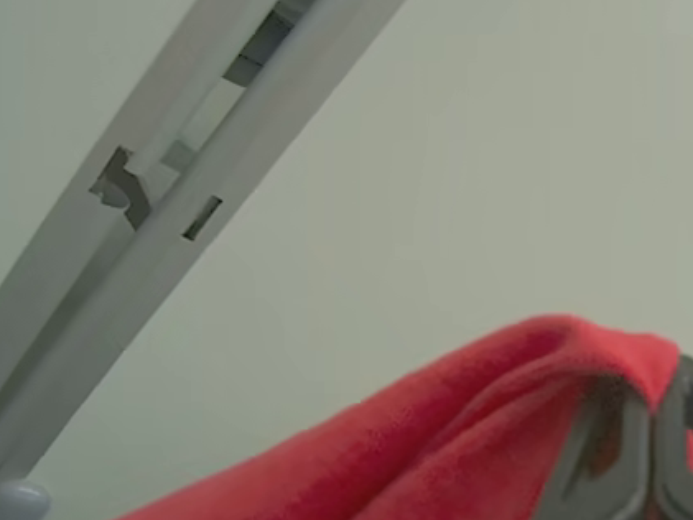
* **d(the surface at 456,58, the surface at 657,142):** 6 in.
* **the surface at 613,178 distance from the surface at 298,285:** 9 in.
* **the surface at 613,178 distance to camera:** 23 in.
